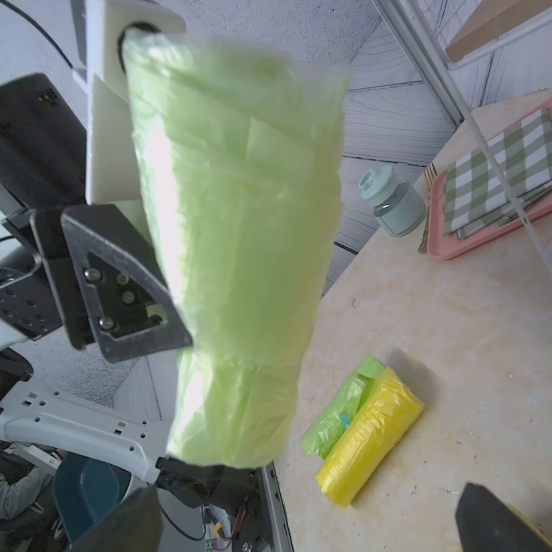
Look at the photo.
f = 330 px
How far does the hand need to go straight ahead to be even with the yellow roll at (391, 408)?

approx. 0.197 metres

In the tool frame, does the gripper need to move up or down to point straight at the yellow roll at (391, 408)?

down

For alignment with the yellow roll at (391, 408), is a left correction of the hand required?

no

